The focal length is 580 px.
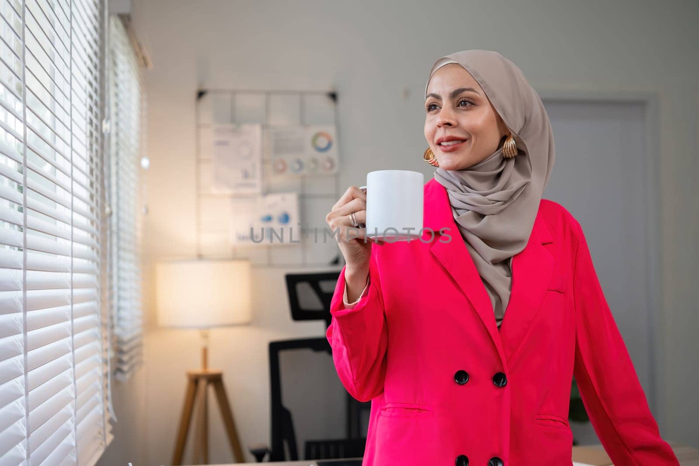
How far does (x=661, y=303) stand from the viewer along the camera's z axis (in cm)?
322

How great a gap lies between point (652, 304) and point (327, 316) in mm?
2082

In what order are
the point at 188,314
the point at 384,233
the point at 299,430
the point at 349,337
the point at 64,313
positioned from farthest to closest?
1. the point at 188,314
2. the point at 299,430
3. the point at 64,313
4. the point at 349,337
5. the point at 384,233

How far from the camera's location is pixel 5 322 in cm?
83

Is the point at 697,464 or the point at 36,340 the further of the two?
the point at 697,464

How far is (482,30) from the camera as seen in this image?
3.17 metres

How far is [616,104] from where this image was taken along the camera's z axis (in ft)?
10.8

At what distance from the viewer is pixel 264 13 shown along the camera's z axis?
300cm

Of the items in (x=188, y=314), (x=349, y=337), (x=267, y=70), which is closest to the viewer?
(x=349, y=337)

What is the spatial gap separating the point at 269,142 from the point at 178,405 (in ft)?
4.49

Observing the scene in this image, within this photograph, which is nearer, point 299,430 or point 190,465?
point 299,430

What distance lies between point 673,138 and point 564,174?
65 centimetres

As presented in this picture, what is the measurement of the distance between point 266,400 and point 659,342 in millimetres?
2138

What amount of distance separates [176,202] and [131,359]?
954mm

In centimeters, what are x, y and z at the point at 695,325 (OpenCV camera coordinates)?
(191, 51, 322)

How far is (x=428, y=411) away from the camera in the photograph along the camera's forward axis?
94 centimetres

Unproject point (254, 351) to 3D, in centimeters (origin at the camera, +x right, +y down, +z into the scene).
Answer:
(-47, 59, 290)

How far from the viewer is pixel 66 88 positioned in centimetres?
139

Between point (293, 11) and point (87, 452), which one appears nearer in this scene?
point (87, 452)

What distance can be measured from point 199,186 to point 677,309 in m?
2.66

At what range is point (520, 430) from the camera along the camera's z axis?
0.96 meters

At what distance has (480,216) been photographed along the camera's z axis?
106 centimetres

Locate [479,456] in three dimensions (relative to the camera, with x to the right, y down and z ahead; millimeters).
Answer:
(206, 353, 926)
